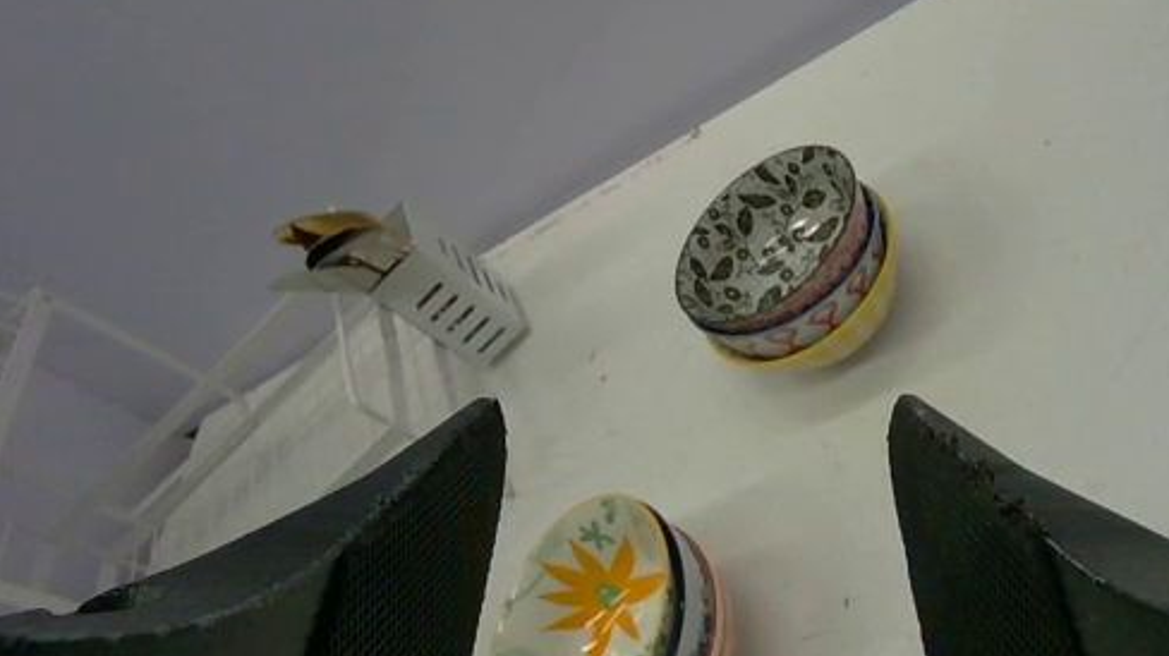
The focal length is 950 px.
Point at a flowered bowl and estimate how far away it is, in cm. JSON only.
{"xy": [760, 254], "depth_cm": 54.2}
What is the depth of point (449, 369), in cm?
75.6
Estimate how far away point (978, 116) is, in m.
0.568
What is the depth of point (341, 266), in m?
0.613
